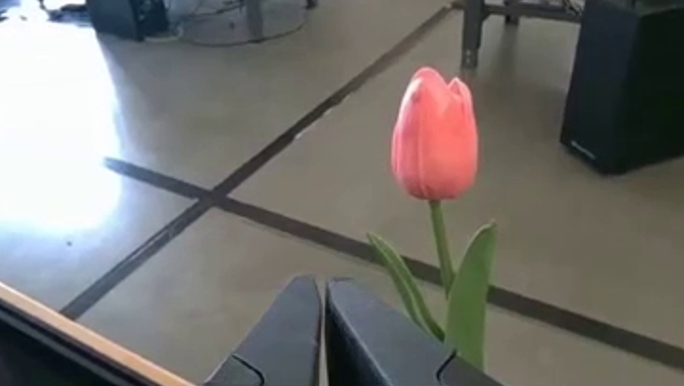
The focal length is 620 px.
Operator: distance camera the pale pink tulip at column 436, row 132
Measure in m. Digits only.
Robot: 0.228
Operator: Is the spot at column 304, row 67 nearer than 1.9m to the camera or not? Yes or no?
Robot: no
